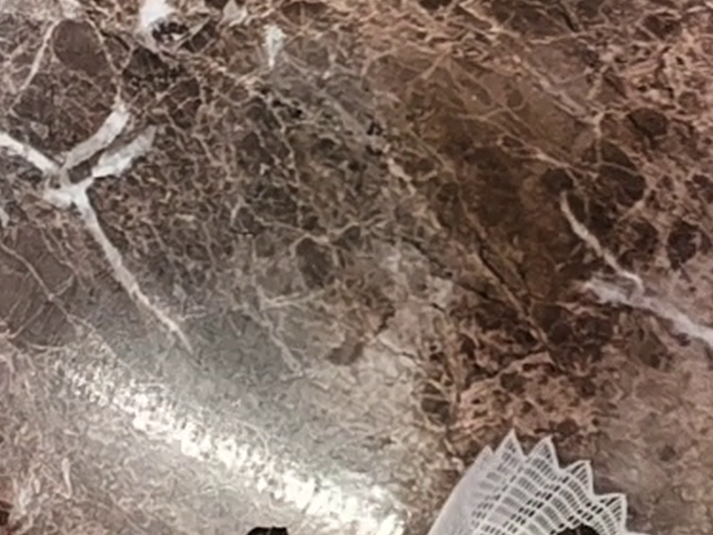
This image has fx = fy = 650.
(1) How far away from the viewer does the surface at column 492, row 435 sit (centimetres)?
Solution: 13.9
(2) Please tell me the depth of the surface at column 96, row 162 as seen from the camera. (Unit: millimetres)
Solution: 145
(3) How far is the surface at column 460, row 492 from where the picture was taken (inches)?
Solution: 5.6
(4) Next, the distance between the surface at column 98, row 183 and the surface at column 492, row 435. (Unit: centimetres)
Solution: 10.7
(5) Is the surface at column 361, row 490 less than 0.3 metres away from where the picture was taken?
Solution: Yes.
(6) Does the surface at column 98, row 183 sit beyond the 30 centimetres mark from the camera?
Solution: No.
